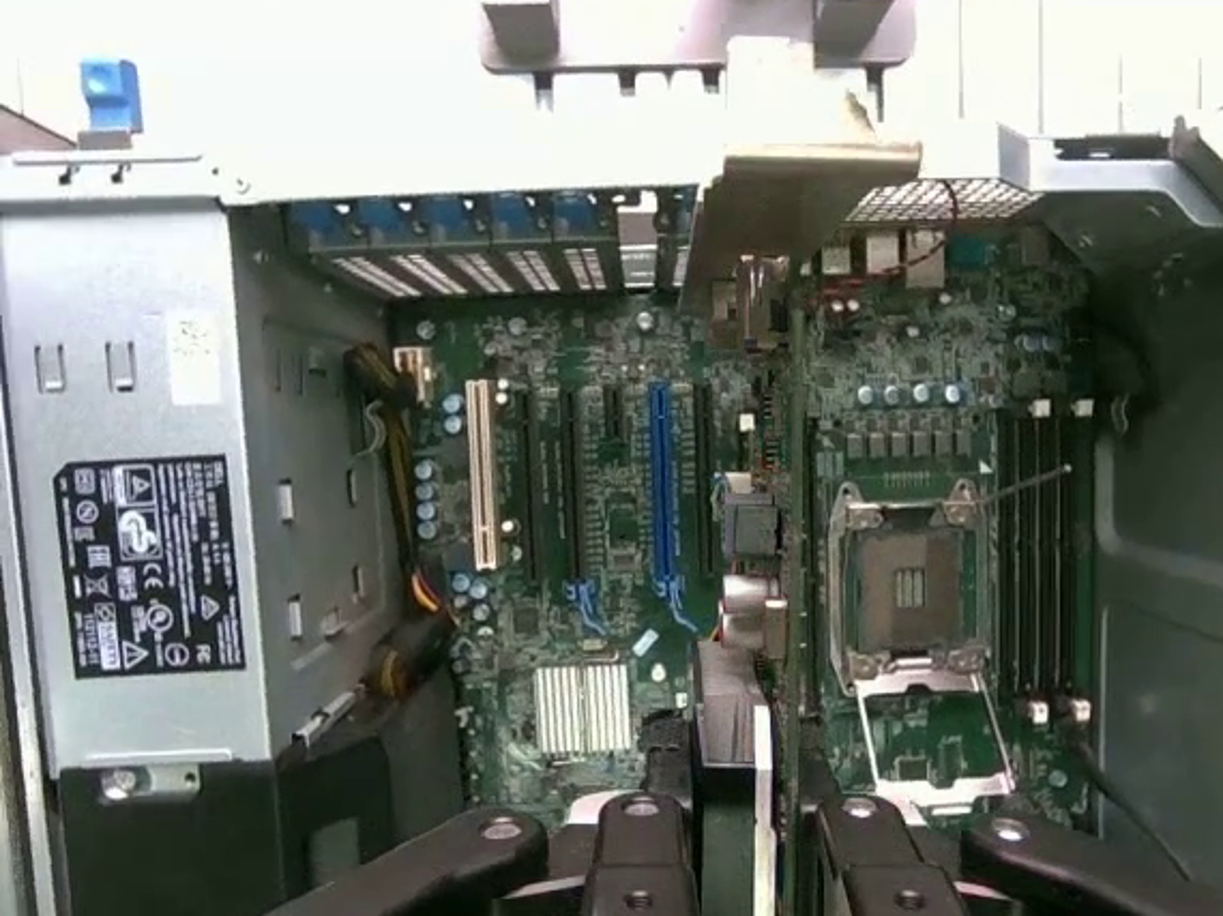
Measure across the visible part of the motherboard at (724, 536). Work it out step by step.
Actual size ~ 31.8 cm
Edges: (421, 549), (1088, 522)
Size in the image = sqrt((1088 - 421)**2 + (549 - 522)**2) = 668 px
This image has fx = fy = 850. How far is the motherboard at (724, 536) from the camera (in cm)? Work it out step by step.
Distance = focal length * actual size / size in the image = 850 * 31.8 / 668 = 40.5 cm
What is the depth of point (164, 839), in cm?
25.3
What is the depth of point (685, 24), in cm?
39.8
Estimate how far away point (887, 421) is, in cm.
39.9
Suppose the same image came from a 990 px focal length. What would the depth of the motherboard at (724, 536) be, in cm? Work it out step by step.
Distance = focal length * actual size / size in the image = 990 * 31.8 / 668 = 47.1 cm
